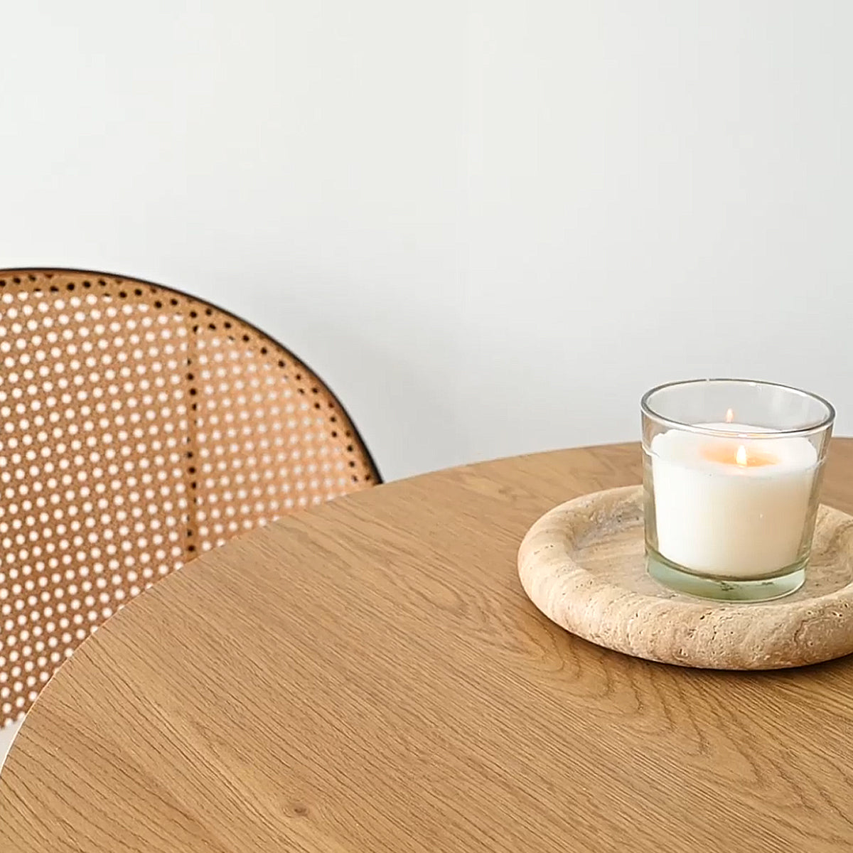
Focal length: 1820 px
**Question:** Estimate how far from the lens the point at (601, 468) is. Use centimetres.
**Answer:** Roughly 103.0 cm from the viewpoint.

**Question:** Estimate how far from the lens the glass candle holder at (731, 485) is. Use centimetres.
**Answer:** Roughly 81.4 cm from the viewpoint.

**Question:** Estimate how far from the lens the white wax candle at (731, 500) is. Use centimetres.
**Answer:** Roughly 81.4 cm from the viewpoint.

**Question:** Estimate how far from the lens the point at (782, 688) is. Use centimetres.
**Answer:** Roughly 77.3 cm from the viewpoint.

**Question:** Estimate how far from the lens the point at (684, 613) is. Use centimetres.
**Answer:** Roughly 78.3 cm from the viewpoint.

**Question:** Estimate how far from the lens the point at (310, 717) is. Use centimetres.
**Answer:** Roughly 75.1 cm from the viewpoint.

